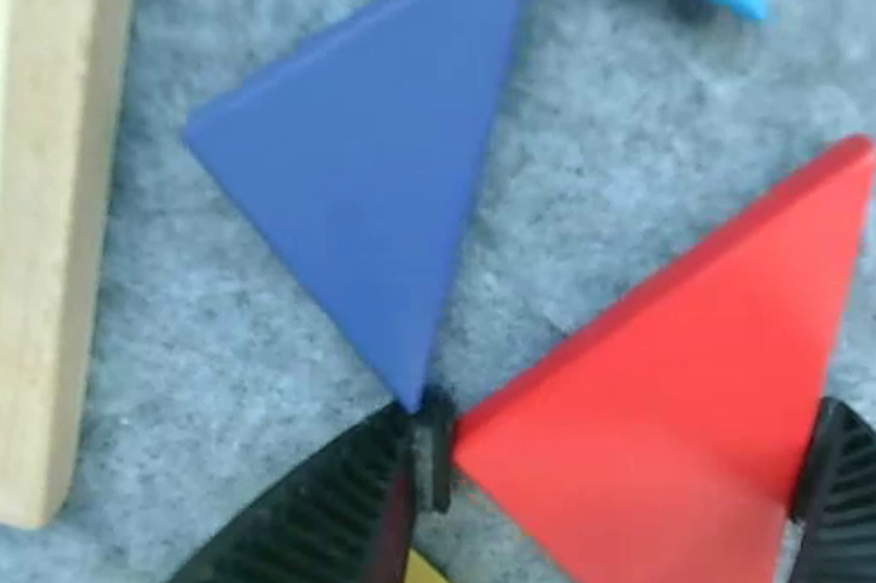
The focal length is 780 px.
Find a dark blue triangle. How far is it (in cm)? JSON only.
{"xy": [362, 150], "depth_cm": 9.1}
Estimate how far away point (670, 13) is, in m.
0.094
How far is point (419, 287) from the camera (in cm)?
9.8
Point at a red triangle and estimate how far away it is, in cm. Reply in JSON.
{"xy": [688, 381], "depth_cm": 10.2}
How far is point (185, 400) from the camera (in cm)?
11.7
